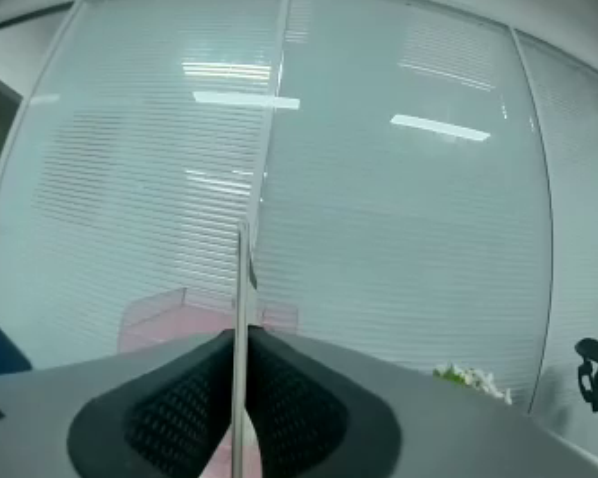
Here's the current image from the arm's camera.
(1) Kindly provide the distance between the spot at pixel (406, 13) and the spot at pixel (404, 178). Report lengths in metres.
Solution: Roughly 0.817 metres.
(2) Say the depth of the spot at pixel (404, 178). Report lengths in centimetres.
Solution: Approximately 85.6 centimetres.
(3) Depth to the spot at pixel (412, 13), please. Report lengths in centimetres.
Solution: 95.4 centimetres, roughly.
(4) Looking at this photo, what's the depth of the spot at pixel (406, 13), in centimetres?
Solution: Roughly 95.1 centimetres.
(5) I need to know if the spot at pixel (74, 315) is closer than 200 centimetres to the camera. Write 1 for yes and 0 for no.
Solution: 1
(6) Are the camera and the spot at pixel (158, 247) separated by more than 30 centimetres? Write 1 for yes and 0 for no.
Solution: 1
